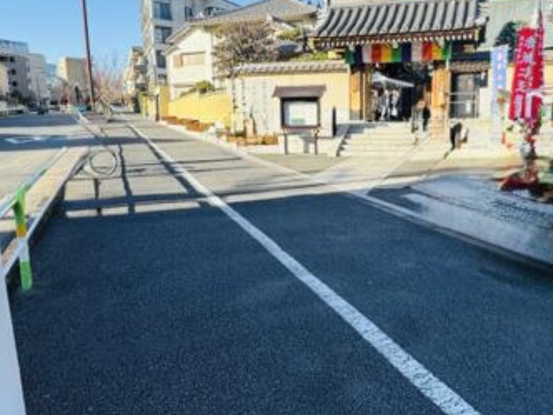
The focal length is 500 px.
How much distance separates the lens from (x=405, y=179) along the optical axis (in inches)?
457

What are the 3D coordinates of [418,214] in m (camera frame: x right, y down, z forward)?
(2.40, 0.11, 8.09)

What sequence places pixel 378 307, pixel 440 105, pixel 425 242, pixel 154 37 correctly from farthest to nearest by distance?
pixel 154 37, pixel 440 105, pixel 425 242, pixel 378 307

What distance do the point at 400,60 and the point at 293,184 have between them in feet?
31.8

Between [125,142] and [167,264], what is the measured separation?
18.9m

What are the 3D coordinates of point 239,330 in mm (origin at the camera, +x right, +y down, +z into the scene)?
(-282, 1011, 4186)

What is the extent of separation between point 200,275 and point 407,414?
10.4 ft

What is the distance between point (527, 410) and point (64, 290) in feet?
14.3

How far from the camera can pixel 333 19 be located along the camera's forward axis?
19.8 metres

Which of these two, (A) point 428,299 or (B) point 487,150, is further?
(B) point 487,150

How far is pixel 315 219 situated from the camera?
8.02 metres

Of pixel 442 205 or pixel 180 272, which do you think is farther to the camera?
pixel 442 205

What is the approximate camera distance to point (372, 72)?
20023mm

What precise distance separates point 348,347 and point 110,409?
1657 millimetres

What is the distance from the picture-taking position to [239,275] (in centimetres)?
553

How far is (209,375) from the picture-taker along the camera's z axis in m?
3.51

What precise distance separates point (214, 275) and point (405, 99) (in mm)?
19944

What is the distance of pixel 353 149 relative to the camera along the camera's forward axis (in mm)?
16964

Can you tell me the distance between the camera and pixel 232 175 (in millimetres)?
13110

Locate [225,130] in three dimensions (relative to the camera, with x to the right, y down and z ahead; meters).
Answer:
(-2.12, -3.42, 22.50)

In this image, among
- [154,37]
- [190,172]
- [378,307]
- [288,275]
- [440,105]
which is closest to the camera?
[378,307]

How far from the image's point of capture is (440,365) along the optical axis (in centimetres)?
340

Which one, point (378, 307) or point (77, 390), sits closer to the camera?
point (77, 390)
